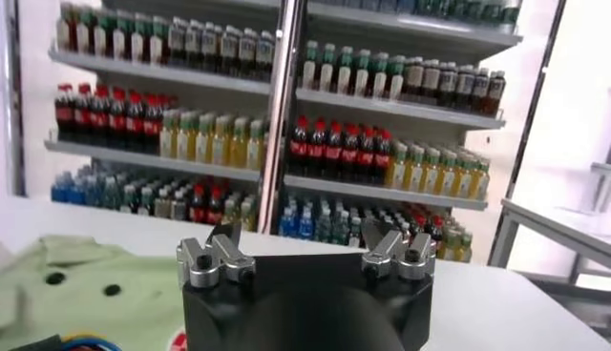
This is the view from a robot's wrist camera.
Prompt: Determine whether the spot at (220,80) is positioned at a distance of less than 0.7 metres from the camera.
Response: no

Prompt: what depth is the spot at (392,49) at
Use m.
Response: ~1.49 metres

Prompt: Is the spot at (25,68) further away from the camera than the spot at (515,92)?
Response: yes

